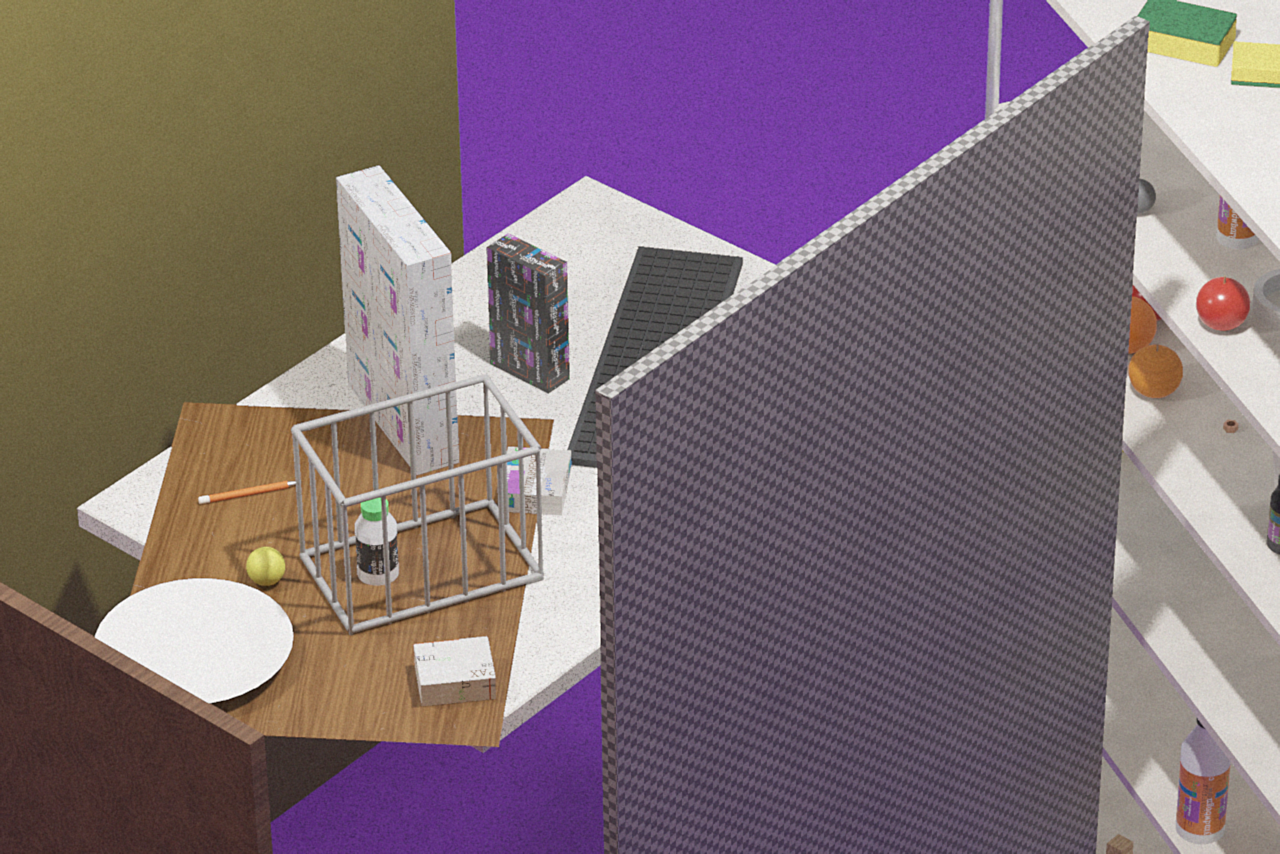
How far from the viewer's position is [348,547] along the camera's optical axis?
511.0 centimetres

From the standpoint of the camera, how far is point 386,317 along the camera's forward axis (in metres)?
5.35

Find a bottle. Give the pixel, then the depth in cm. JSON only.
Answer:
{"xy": [374, 544], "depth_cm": 521.7}

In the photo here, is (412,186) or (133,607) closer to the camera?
(133,607)

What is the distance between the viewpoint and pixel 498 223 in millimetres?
7465

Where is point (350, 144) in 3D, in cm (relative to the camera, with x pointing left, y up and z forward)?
(36.0, 35.1, 588.1)

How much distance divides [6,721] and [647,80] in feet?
9.88

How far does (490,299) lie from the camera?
5525 mm

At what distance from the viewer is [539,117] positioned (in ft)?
25.29

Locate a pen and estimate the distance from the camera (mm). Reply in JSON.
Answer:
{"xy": [245, 492], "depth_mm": 5379}

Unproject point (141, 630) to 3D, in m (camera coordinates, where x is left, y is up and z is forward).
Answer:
(0.546, -0.223, 5.180)

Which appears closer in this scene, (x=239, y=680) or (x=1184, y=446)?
(x=239, y=680)

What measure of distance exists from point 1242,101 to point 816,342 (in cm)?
81.8

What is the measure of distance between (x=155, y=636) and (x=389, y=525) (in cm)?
28.4

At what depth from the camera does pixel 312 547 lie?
17.414 ft

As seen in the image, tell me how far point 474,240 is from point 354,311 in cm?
198.0

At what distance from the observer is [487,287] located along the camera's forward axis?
18.103ft

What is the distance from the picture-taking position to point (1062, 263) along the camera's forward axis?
17.127 ft
